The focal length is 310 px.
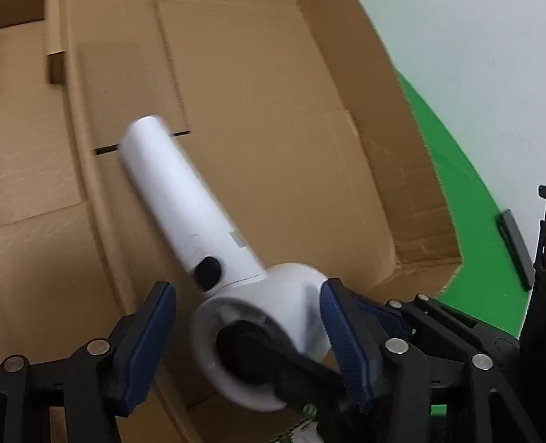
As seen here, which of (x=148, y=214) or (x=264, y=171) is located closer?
(x=148, y=214)

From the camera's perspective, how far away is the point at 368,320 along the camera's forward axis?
0.301ft

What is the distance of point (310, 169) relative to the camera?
0.24 meters

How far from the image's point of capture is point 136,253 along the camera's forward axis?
160 millimetres

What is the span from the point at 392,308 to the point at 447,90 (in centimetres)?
65.8

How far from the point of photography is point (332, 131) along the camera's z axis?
26.7cm

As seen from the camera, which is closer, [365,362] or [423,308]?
[365,362]

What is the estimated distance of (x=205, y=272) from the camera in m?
0.13

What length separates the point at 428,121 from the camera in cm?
54.5

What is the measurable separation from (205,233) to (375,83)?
0.24m

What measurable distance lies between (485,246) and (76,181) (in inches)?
21.71

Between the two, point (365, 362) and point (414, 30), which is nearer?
point (365, 362)

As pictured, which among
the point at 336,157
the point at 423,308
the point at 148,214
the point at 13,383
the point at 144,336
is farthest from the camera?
the point at 336,157

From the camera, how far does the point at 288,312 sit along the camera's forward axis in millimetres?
116

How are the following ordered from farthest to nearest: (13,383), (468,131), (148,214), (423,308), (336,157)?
1. (468,131)
2. (336,157)
3. (148,214)
4. (423,308)
5. (13,383)

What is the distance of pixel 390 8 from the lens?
1.976 feet

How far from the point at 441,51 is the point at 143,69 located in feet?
2.21

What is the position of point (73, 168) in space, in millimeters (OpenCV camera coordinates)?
(-117, -30, 153)

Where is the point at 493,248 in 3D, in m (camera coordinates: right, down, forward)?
(0.389, 0.053, 0.441)

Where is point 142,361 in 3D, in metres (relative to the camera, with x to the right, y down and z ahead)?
(-0.036, 0.041, 0.076)

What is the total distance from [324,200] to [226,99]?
110 mm

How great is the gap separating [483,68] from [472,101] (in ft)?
0.28

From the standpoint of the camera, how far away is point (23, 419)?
0.04 meters
